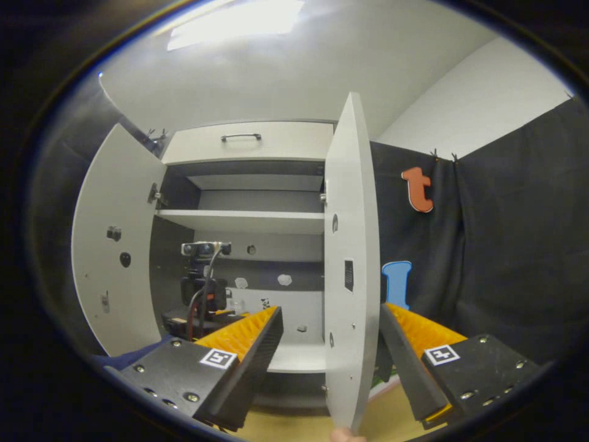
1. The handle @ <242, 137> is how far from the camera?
Roughly 49.3 cm
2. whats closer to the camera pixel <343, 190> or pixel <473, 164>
Pixel <343, 190>
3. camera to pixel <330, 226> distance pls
Roughly 34.6 cm
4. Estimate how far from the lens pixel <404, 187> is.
Roughly 80.5 cm
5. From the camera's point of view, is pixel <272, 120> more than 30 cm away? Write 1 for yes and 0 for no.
1
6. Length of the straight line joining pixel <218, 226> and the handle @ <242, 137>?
Roughly 32.7 cm
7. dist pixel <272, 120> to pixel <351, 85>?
Roughly 119.1 cm
